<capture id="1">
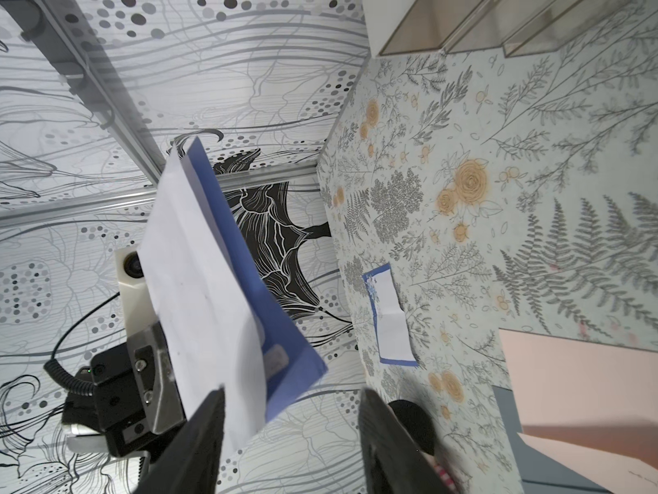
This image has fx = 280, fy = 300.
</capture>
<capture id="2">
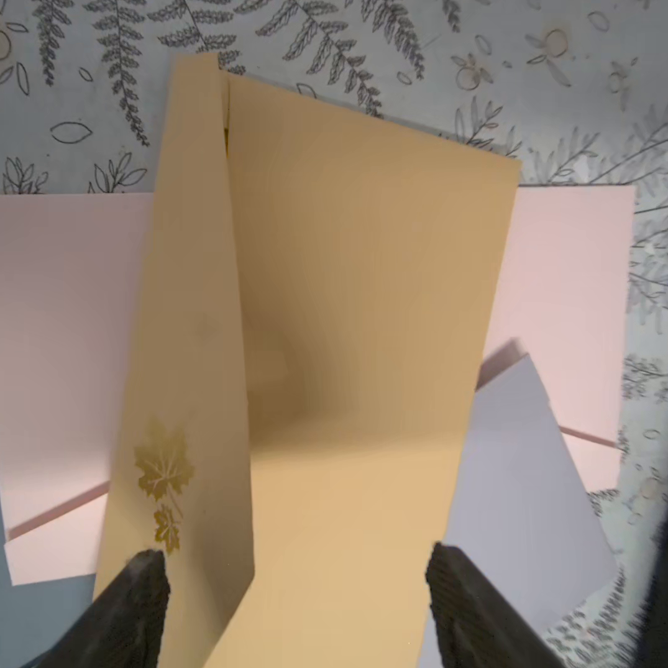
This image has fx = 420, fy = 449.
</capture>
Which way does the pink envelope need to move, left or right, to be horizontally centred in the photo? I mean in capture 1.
Left.
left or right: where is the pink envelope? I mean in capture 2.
Left.
